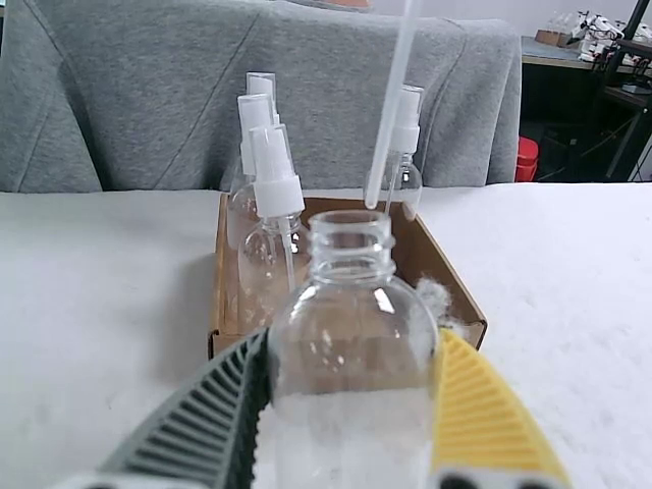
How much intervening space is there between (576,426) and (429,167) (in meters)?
0.384

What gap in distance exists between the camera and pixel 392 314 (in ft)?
0.351

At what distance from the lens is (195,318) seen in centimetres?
35.1

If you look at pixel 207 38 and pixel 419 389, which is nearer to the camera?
pixel 419 389

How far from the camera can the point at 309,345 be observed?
105 millimetres

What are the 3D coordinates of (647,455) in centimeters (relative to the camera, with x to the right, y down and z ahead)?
(19.8, 13.0, 28.3)

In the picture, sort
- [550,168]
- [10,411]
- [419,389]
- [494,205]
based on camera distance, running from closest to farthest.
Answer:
[419,389] → [10,411] → [494,205] → [550,168]

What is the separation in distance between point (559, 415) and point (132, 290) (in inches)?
12.87

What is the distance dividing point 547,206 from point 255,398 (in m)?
0.562

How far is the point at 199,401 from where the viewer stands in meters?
0.091

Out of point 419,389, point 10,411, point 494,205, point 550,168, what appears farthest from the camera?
point 550,168

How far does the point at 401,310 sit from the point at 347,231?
2.3cm

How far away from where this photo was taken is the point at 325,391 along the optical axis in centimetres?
10.5

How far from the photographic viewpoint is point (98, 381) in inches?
11.52

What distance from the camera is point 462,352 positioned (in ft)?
0.361

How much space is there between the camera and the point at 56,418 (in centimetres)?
26.8

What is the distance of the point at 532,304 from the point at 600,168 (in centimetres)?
194.4

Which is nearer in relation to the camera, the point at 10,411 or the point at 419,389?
the point at 419,389

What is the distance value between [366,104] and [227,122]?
0.153 meters

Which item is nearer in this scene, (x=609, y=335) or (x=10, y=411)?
(x=10, y=411)

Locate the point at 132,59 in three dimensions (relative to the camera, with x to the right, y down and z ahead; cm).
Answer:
(-18.4, -17.6, 43.5)

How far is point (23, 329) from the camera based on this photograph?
325mm

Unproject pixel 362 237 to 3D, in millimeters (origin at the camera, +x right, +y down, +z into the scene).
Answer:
(8, -2, 106)
